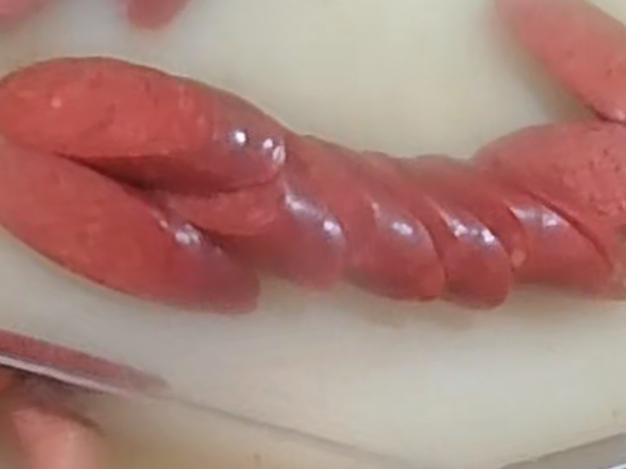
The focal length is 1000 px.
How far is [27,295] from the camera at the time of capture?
1.216ft

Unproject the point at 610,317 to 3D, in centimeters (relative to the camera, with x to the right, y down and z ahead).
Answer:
(11.3, 3.1, 36.4)

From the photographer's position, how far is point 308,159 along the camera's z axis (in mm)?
342

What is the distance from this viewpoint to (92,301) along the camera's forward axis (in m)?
0.367

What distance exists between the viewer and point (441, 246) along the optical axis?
0.338 metres

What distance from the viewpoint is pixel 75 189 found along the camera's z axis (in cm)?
35.4

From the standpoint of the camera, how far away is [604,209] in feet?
1.126

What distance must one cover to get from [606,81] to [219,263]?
152 millimetres

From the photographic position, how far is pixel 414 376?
364mm

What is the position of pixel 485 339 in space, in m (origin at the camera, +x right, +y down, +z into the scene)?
(0.065, 0.039, 0.366)

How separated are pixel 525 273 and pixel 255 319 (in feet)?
0.323

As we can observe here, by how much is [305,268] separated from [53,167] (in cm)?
8.9

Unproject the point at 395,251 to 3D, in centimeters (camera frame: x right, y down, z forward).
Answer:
(2.9, 0.6, 34.0)

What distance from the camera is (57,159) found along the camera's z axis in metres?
0.355

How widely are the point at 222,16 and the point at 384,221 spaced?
10.1cm

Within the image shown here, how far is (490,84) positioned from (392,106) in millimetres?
38

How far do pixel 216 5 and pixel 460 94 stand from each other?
93 mm

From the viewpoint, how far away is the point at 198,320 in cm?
36.5
